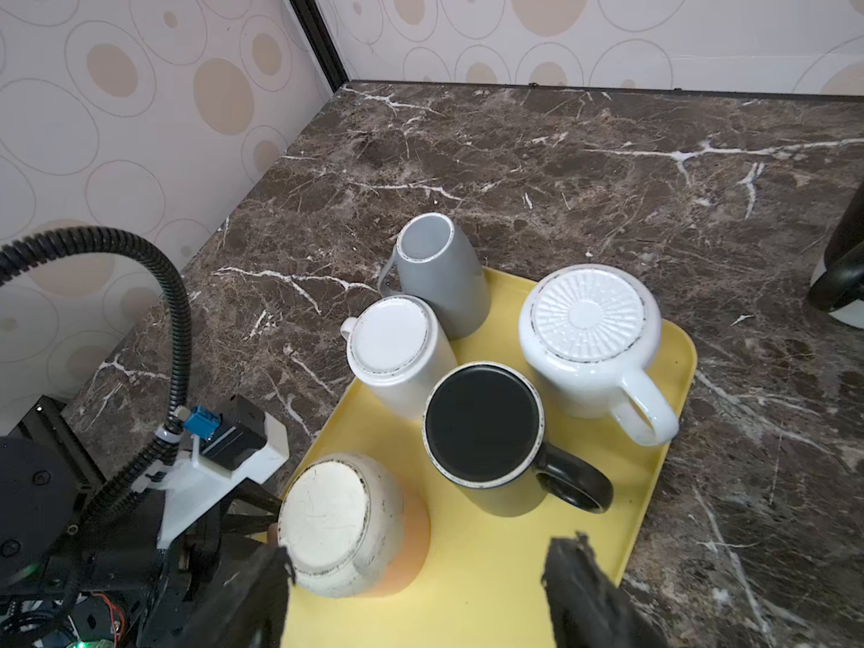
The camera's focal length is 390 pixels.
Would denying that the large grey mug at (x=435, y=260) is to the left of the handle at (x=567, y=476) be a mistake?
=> Yes.
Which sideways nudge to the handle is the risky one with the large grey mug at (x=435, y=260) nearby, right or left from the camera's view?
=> Left.
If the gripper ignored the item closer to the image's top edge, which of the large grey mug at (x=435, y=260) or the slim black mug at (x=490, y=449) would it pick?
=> The slim black mug.
